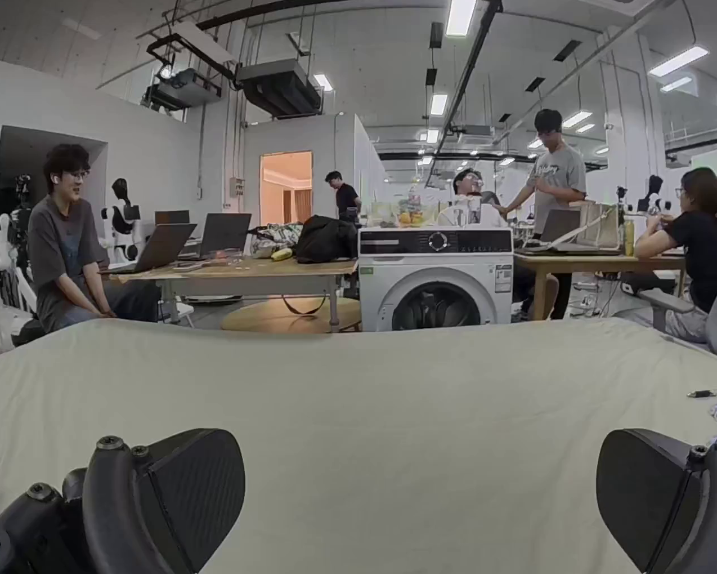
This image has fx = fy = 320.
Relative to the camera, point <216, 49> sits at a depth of 345 centimetres.
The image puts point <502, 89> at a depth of 689 centimetres.
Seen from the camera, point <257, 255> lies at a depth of 132 centimetres.
